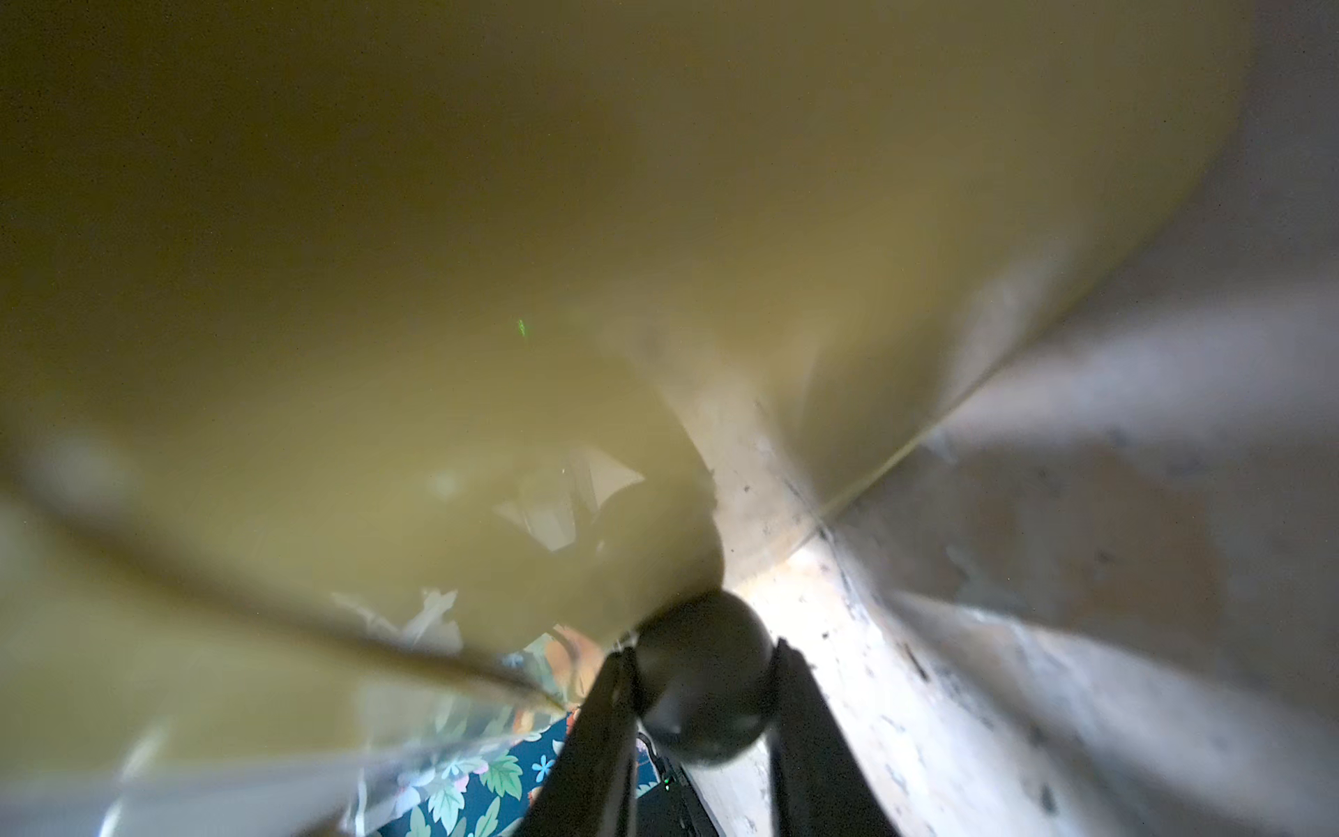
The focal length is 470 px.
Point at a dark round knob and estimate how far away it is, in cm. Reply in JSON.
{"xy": [704, 646], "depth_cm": 8.3}
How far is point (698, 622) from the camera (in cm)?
8.6
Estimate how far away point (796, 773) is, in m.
0.064
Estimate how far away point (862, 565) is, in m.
0.095
